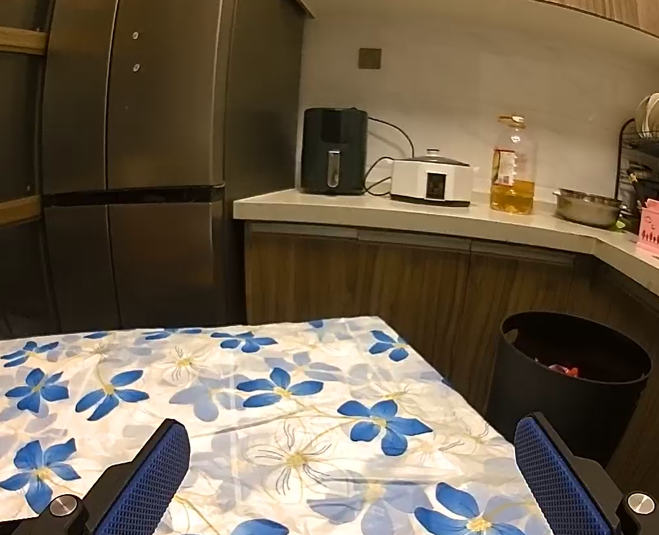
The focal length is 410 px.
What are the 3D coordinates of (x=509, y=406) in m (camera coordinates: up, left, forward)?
(-0.167, -0.221, 0.436)

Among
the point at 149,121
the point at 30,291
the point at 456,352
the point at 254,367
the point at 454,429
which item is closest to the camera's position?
the point at 454,429

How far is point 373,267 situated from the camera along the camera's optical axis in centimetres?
105.2

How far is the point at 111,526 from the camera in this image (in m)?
0.062

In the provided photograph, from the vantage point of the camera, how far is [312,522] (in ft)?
0.889

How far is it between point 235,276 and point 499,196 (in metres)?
0.884

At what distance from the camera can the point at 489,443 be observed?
1.251ft

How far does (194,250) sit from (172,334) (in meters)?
0.452

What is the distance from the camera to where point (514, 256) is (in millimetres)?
962

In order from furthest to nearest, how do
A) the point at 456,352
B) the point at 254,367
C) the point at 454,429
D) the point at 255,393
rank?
the point at 456,352
the point at 254,367
the point at 255,393
the point at 454,429

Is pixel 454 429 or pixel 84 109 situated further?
pixel 84 109

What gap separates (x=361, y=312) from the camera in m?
1.090

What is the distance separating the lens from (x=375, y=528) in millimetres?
268

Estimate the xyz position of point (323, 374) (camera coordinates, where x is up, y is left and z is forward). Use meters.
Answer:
(-0.139, 0.008, 0.512)

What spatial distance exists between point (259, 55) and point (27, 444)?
114.4 cm

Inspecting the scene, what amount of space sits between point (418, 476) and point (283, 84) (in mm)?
1338

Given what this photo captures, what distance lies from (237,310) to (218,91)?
2.015ft

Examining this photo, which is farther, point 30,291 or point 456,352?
point 30,291

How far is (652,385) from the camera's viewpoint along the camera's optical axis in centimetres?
55.2

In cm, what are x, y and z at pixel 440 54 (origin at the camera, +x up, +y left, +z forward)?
(84.2, -41.3, 136.7)

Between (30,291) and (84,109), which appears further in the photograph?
(30,291)

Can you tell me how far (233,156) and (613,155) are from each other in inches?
56.34

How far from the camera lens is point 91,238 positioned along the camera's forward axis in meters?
1.073
